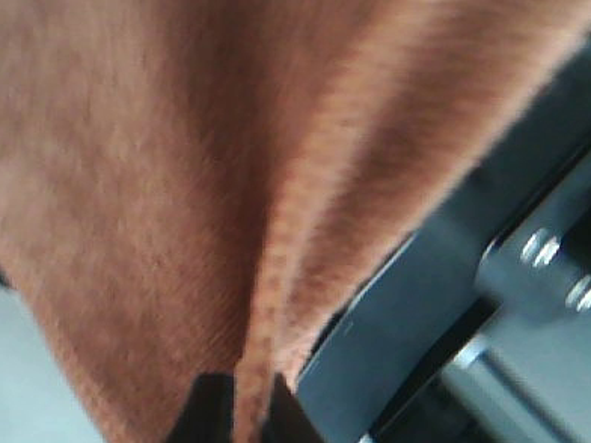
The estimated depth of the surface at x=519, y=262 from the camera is 24.9 cm.
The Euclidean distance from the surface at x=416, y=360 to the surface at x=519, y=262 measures 13.1 cm.
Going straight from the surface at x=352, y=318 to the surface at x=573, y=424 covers 10.6 cm.
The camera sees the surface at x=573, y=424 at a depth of 33.5 cm.
